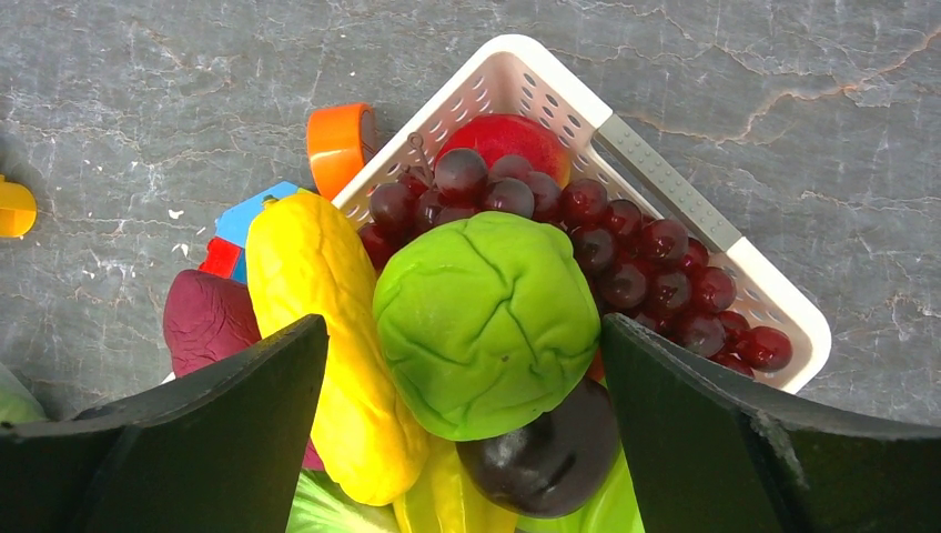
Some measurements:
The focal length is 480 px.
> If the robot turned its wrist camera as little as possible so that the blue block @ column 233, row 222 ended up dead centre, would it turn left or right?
left
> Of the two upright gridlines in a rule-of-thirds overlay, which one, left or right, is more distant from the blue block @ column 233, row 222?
right
